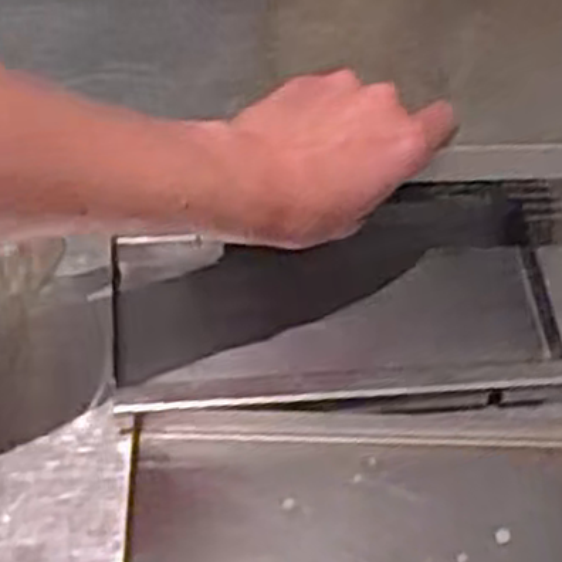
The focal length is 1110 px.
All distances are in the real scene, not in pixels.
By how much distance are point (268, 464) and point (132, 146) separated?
18.6 cm

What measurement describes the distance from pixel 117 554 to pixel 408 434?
0.469ft

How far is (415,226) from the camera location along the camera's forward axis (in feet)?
1.953

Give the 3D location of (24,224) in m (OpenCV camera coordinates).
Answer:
(-0.086, -0.019, 0.377)

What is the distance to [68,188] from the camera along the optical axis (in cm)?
37.5

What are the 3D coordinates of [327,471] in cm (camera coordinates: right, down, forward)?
(2.1, 8.7, 50.9)

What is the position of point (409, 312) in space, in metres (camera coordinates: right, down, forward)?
(0.065, 0.016, 0.563)

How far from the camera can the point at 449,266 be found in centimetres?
58.2

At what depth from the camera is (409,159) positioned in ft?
1.581

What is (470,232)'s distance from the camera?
59.2 centimetres

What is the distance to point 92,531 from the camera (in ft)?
1.612

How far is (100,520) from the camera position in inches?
19.48

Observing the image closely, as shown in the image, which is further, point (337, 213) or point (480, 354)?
point (480, 354)

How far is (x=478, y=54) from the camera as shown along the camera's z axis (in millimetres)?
699

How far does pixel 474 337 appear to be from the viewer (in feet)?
1.801

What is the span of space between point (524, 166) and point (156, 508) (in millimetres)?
236

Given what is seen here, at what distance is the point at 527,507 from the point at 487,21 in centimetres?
34.7

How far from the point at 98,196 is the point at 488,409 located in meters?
0.234

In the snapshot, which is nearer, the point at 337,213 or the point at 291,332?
the point at 337,213

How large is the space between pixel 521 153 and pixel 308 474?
182 mm
